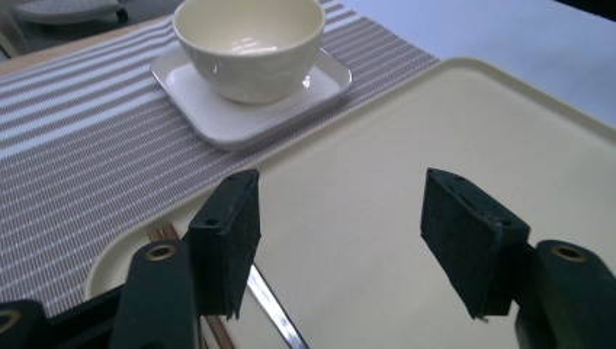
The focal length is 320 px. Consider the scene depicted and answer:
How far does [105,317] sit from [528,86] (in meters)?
0.357

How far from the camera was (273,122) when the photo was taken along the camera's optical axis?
0.255 metres

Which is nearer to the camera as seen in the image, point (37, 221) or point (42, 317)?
point (42, 317)

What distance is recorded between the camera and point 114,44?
35.1 centimetres

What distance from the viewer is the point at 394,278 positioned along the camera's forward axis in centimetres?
18.9

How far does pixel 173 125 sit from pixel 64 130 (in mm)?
90

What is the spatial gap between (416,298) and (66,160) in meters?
0.269

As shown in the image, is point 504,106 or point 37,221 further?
point 504,106

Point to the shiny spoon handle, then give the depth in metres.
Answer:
(272, 310), 0.175 metres

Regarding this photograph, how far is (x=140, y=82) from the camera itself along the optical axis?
30.4 centimetres

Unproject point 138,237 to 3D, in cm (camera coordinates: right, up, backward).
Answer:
(-10.5, -3.9, -19.4)

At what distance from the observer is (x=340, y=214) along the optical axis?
215 millimetres

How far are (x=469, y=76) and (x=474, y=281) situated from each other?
0.987ft

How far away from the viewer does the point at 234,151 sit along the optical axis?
25.0 centimetres

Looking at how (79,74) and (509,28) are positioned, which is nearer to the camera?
(79,74)

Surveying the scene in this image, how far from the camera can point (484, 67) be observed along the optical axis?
0.315m

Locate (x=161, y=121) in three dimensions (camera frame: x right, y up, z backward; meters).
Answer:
(-0.126, 0.046, -0.270)

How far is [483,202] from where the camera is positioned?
0.258ft
